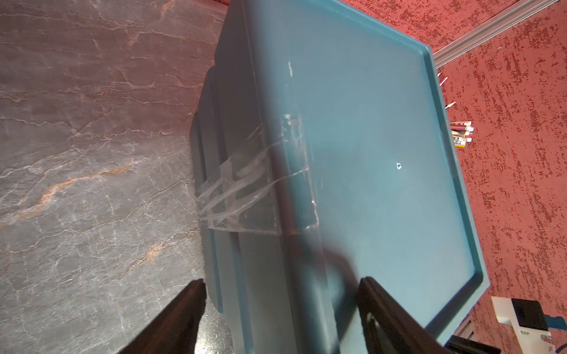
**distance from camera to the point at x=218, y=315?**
It's about 0.261 metres away.

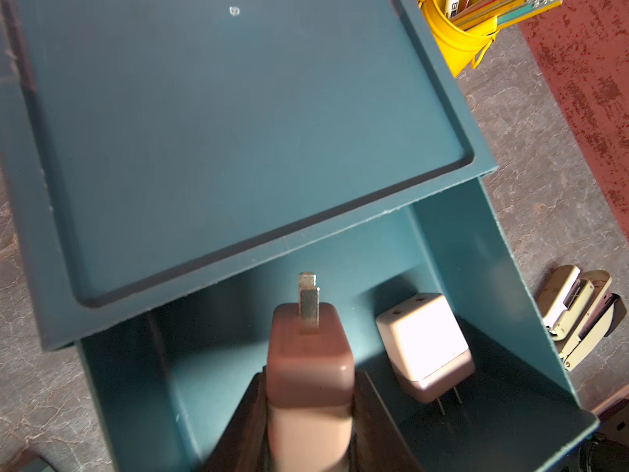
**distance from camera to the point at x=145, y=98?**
It's about 0.100 metres away.

